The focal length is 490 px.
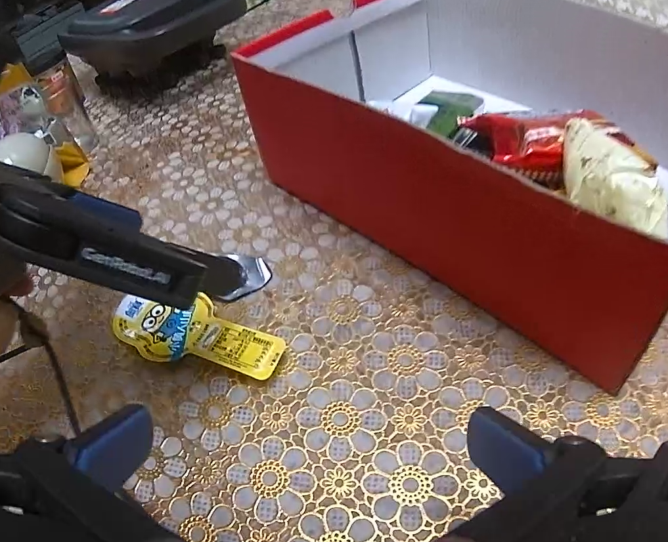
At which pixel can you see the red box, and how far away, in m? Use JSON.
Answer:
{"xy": [454, 217], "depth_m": 0.219}

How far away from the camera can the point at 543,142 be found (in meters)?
0.230

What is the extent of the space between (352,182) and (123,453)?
202mm

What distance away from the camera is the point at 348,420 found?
9.10 inches

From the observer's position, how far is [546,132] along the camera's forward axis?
0.233 metres

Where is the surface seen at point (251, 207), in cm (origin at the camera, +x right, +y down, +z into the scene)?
(-6.0, -4.7, 35.1)

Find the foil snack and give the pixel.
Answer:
(251, 276)

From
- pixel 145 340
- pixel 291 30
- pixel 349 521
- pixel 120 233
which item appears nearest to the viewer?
pixel 120 233

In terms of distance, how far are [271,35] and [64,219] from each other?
0.202 meters

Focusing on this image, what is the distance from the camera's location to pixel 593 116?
251mm

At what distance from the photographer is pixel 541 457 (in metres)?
0.089

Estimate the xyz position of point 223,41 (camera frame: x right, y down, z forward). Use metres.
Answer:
(-0.145, -0.311, 0.597)

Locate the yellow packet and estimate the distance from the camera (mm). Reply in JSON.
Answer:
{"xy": [192, 338], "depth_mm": 265}

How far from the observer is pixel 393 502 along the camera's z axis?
0.657 ft

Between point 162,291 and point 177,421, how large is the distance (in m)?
0.087

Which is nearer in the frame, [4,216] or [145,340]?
[4,216]

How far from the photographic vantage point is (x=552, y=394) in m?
0.221

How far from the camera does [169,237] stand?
34.6 cm

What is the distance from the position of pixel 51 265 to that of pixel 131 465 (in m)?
0.090

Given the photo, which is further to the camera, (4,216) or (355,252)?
(355,252)
